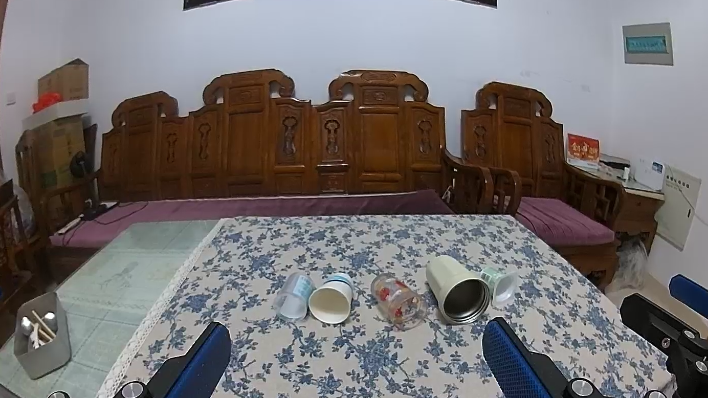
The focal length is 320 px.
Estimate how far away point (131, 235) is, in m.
0.852
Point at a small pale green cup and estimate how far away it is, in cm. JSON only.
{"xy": [499, 283], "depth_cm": 55.8}
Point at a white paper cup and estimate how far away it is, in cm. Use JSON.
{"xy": [331, 299], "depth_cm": 51.4}
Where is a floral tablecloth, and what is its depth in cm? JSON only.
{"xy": [338, 378], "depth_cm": 41.2}
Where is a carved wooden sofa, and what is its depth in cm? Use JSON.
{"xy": [307, 153], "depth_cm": 157.6}
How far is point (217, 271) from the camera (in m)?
0.669
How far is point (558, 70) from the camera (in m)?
1.481
